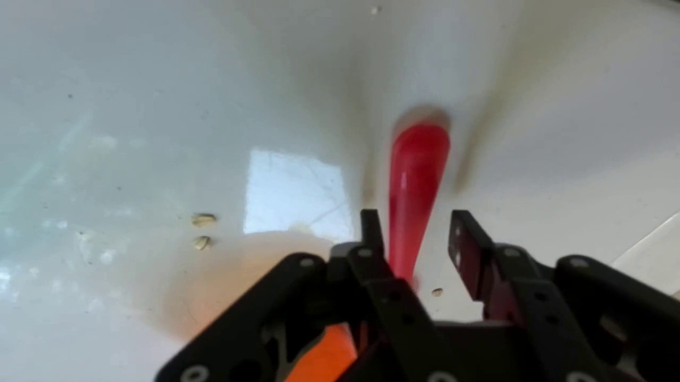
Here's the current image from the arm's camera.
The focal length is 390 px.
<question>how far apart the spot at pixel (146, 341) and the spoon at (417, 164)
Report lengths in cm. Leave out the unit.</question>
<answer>20.4</answer>
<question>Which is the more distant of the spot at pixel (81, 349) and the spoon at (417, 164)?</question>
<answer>spot at pixel (81, 349)</answer>
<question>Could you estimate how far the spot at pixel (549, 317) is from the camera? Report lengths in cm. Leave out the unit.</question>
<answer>8.9</answer>
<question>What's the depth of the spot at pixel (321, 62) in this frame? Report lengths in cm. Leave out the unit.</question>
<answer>12.5</answer>
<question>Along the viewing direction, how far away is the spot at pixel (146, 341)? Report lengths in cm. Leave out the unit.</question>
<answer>24.1</answer>
